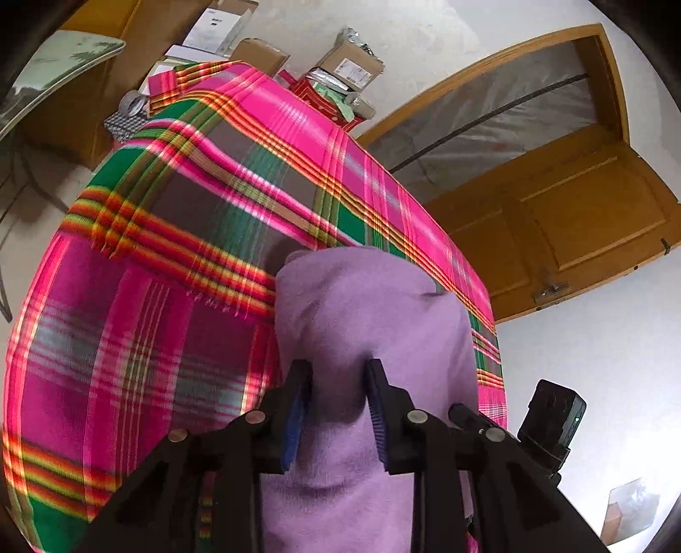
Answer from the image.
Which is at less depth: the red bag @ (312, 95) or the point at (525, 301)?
red bag @ (312, 95)
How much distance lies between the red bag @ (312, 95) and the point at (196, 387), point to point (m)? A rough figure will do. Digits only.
0.87
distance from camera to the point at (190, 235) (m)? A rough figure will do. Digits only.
0.14
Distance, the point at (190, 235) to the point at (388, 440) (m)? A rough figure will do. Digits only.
0.15
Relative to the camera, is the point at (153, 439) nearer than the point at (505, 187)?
Yes.
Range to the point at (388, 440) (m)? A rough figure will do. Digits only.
0.07
